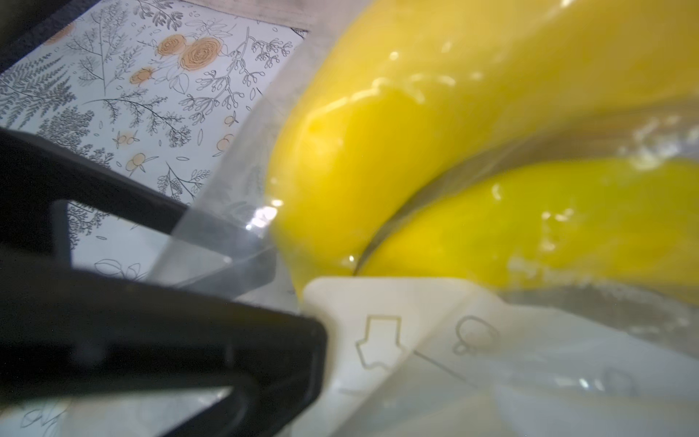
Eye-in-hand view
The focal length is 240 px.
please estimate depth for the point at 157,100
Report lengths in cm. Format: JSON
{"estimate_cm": 19.7}
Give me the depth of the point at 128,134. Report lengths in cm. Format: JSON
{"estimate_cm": 18.8}
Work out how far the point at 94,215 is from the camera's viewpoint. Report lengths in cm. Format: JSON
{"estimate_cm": 16.4}
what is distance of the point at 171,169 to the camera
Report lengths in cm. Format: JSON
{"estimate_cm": 16.8}
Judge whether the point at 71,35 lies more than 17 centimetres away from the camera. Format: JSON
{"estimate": true}
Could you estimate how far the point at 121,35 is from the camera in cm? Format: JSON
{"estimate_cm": 24.5}
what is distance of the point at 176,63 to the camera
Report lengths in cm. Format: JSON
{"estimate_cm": 21.2}
